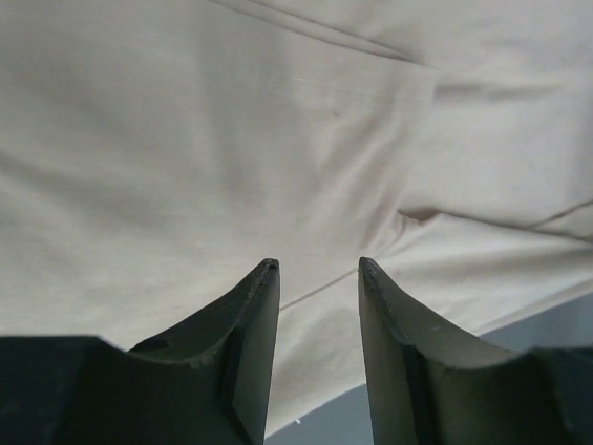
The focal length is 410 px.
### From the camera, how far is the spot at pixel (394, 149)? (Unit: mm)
The camera is 199 mm from the spot at pixel (394, 149).

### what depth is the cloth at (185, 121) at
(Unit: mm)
155 mm, roughly.

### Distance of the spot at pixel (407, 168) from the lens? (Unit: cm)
Roughly 20.9 cm.

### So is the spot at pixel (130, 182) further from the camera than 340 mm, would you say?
No.

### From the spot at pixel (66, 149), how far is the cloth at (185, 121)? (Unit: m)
~0.041 m

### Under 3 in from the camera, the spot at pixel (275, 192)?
No.

